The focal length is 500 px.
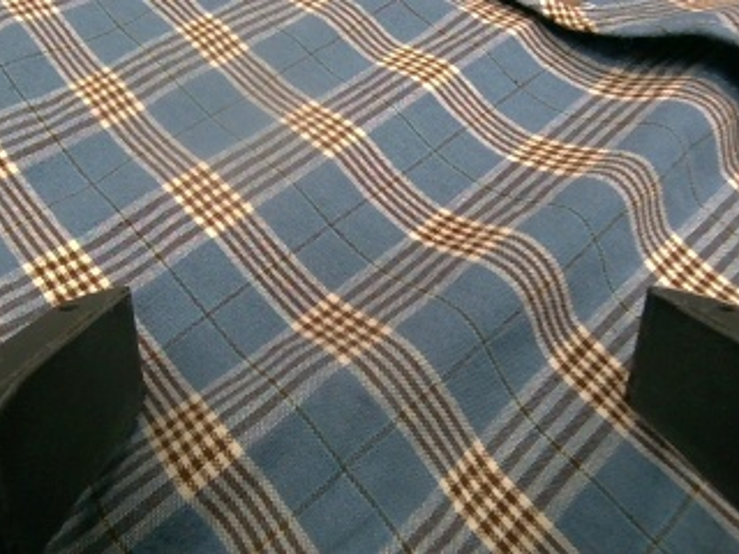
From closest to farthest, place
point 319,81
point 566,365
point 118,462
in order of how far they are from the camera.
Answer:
point 118,462, point 566,365, point 319,81

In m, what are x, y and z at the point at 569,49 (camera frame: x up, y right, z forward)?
(0.061, 0.053, 0.137)

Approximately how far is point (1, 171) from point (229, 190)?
5.3cm

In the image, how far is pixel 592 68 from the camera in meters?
0.134

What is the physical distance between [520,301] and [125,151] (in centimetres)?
9.5

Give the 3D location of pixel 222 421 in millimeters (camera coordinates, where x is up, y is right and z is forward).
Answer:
(-26, -27, 90)

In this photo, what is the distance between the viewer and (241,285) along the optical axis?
102 mm

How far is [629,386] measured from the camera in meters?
0.099

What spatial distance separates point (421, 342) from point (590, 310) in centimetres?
3.6

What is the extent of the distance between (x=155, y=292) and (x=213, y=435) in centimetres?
3.1

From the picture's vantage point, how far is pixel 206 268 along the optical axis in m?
0.103

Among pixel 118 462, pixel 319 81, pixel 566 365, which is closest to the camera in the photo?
pixel 118 462

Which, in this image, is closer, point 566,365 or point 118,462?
point 118,462

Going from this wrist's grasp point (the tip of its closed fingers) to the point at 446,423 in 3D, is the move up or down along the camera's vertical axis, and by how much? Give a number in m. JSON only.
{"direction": "down", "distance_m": 0.019}

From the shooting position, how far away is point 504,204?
11.5cm

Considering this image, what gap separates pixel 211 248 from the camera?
10.5 cm

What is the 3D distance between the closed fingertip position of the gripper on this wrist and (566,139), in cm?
6.2

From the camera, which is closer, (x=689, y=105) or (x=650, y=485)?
(x=650, y=485)

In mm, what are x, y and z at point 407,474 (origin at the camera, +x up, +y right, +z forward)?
(-35, 7, 89)

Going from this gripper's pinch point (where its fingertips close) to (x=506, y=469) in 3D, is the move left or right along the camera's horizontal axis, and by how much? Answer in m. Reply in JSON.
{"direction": "right", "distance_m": 0.023}

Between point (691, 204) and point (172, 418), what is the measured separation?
0.120 metres

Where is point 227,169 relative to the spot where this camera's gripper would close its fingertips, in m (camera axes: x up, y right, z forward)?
(0.033, -0.034, 0.001)

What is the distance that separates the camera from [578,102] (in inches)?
5.05

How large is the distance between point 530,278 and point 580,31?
7.7 centimetres

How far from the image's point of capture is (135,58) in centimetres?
12.7

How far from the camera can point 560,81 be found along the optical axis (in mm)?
133

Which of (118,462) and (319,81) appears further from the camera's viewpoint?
(319,81)
